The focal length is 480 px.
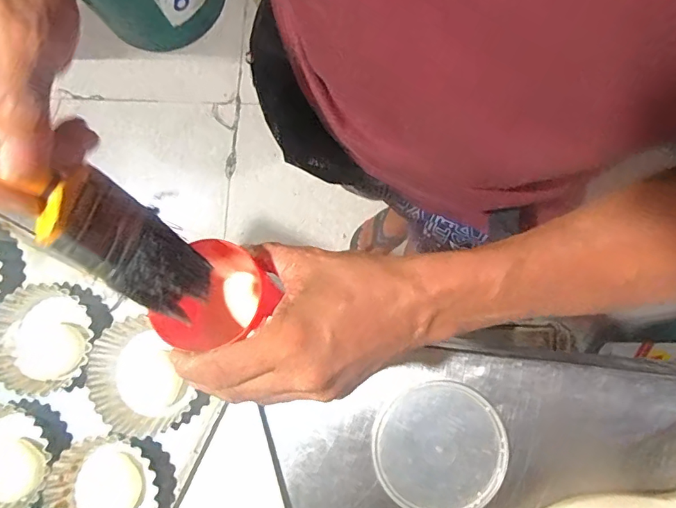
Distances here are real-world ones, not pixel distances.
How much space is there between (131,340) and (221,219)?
33.69 inches

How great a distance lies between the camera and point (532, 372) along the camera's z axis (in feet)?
1.390

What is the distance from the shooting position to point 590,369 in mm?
418

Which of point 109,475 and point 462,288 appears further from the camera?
point 109,475

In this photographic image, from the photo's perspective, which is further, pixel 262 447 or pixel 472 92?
pixel 262 447

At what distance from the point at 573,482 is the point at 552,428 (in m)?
0.047

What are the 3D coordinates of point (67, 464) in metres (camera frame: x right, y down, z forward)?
(-0.236, 0.184, 0.420)

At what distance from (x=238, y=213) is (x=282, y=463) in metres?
0.939

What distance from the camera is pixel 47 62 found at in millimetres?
205

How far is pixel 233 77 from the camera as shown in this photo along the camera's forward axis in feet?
4.489

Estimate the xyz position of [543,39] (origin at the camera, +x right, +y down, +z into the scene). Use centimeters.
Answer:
(9.4, -9.8, 21.9)

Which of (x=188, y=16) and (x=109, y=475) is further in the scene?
(x=188, y=16)

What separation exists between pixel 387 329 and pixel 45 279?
0.395 metres

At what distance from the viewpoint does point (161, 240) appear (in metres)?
0.259

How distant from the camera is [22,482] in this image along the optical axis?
0.422 meters

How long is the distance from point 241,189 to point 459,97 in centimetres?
108.3

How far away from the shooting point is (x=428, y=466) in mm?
415

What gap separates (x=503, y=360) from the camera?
16.93 inches

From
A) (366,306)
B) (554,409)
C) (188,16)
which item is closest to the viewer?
(366,306)

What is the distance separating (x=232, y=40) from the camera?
1.376 m

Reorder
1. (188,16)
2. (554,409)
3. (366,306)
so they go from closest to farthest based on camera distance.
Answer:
(366,306) < (554,409) < (188,16)

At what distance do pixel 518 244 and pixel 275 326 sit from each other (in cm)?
14.7

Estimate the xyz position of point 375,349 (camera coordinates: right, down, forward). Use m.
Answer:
(0.022, 0.055, 0.271)
